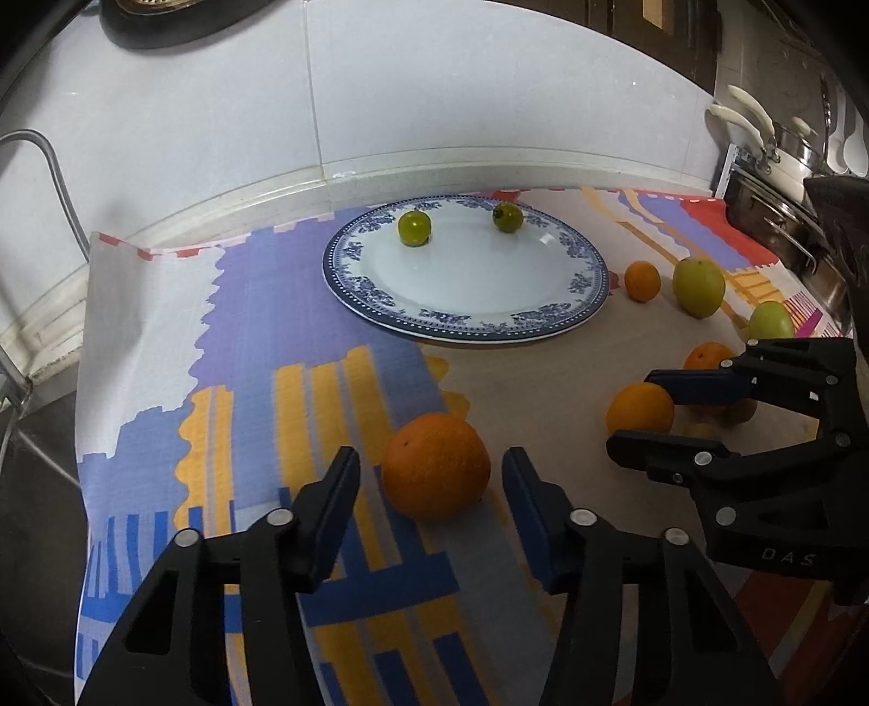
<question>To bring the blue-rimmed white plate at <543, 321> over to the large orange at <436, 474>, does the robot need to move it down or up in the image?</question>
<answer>Down.</answer>
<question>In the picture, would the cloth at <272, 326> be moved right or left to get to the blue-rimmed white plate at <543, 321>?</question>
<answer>Right.</answer>
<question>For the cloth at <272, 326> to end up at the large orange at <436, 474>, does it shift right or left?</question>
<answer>Right.</answer>
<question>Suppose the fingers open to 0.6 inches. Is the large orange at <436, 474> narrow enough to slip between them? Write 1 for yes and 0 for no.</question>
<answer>0</answer>
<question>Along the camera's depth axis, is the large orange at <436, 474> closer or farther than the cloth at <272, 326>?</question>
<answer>Closer.</answer>
